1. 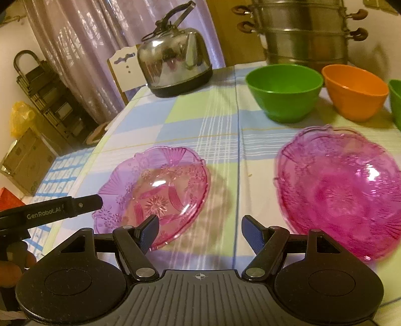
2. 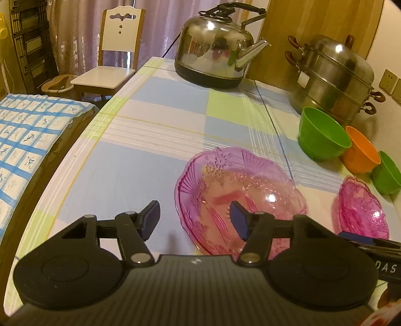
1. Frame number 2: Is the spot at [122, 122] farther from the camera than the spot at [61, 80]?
No.
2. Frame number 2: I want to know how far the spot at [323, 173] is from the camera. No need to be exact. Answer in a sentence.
I'd say 0.34 metres.
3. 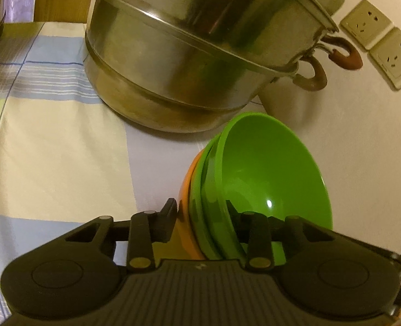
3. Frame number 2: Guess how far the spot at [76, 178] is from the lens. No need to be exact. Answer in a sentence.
It's about 0.22 metres away.
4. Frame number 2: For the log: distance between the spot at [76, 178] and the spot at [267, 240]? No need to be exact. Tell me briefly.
About 0.25 metres, straight-line.
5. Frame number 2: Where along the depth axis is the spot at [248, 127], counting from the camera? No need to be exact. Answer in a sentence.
The camera is 0.40 metres from the spot at [248, 127].
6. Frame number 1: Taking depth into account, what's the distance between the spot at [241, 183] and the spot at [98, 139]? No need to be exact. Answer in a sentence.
I'd say 1.84 metres.
